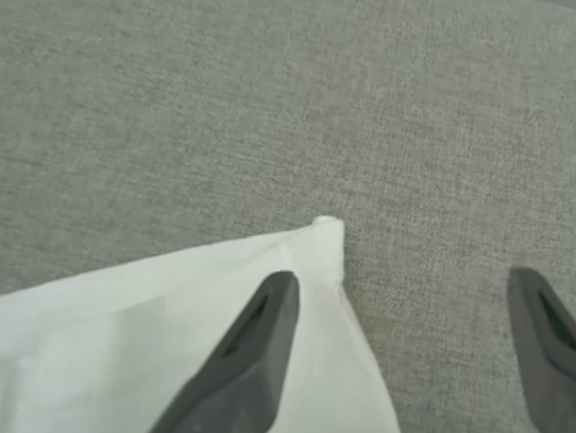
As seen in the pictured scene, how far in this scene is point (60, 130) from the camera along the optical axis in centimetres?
16.3

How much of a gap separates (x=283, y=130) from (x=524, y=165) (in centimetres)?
7.8

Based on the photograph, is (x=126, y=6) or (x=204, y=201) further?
(x=126, y=6)

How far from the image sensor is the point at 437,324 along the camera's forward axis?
5.46 inches

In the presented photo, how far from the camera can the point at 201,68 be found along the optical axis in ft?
0.57

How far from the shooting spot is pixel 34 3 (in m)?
0.19

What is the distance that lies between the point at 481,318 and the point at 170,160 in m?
0.10

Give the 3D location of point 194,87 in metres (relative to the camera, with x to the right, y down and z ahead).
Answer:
(-0.028, -0.040, 0.171)

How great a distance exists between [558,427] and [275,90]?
130 millimetres

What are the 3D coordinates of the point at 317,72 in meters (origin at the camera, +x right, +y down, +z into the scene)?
(0.010, -0.047, 0.175)

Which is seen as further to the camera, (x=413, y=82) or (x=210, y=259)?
(x=413, y=82)

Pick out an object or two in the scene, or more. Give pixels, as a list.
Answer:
- sleeve (22,415)

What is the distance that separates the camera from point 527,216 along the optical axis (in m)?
0.15

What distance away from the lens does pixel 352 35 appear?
0.18 meters

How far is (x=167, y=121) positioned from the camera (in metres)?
0.17

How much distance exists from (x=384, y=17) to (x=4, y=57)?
0.400ft

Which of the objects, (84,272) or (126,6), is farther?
(126,6)

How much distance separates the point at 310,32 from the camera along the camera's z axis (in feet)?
0.60
